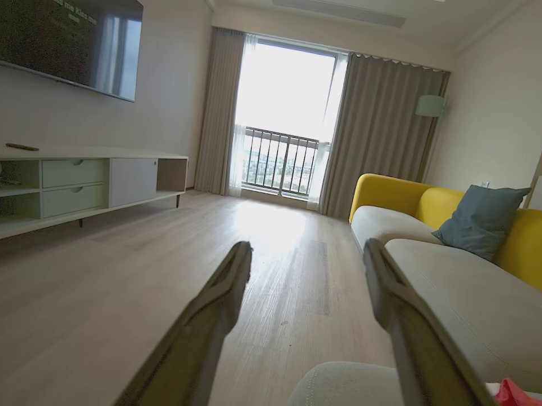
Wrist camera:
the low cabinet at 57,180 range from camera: 1.48 m.
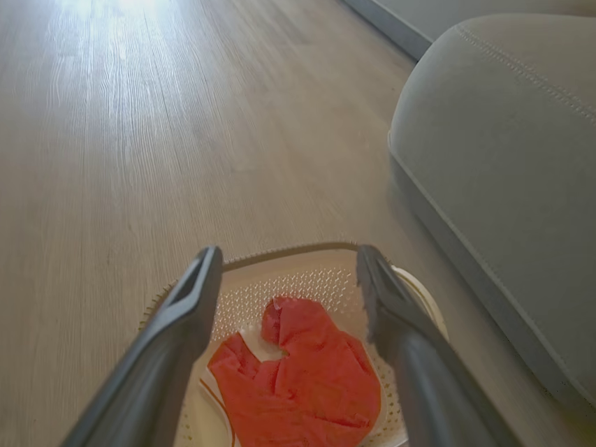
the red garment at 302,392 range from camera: 0.40 m.
